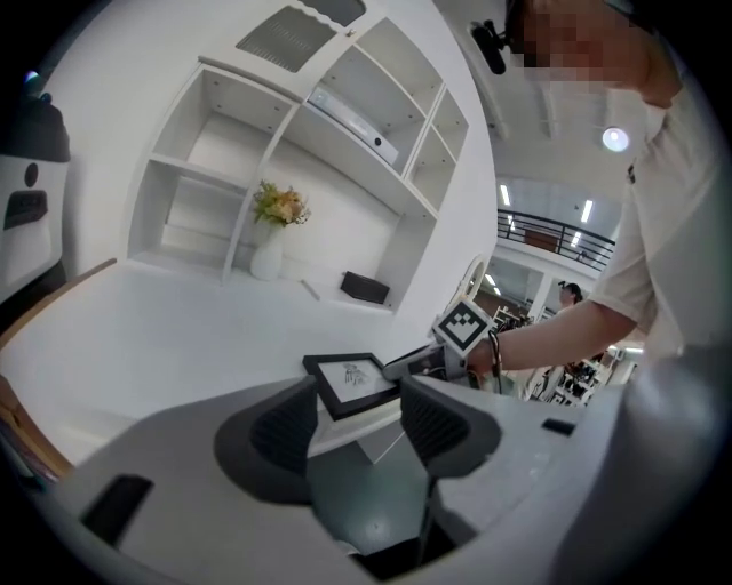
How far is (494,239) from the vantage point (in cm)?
201.5

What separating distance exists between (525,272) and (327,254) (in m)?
4.821

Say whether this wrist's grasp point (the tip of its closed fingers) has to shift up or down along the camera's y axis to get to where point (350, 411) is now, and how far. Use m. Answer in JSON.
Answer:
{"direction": "down", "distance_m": 0.094}

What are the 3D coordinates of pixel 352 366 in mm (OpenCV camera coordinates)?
(-22, 131, 287)

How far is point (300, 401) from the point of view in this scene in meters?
0.084

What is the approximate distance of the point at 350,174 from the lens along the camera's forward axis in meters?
0.627

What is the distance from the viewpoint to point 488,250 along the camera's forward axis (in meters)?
1.971

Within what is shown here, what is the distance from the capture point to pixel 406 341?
1.813ft

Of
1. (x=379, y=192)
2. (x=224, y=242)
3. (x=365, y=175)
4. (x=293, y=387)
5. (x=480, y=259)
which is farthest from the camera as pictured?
(x=480, y=259)

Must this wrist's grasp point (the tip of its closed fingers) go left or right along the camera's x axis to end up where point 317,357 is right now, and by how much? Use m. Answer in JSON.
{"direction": "left", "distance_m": 0.086}

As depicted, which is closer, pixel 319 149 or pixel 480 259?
pixel 319 149

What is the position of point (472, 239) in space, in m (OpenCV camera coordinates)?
(1.072, -0.524, 1.526)

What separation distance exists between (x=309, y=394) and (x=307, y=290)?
0.574m

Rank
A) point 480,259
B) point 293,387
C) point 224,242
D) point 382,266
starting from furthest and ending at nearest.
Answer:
point 480,259, point 382,266, point 224,242, point 293,387

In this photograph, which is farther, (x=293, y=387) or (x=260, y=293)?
(x=260, y=293)

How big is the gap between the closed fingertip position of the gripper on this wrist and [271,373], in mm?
179

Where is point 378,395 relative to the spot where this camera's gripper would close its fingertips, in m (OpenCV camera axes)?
(0.010, 0.102, 0.123)

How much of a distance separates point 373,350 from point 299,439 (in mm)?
332

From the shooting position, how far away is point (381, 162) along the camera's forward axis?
0.471 metres

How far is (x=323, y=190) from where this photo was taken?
63.0 centimetres

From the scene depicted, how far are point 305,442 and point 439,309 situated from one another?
5.557ft

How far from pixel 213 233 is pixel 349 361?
2.005 ft

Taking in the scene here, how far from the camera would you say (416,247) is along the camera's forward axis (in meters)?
0.795

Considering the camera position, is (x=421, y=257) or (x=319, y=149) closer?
(x=319, y=149)

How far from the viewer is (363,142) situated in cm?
41.6

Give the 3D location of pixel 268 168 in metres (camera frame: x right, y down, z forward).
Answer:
(-0.344, -0.436, 0.485)

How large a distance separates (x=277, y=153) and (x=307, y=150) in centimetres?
11.2
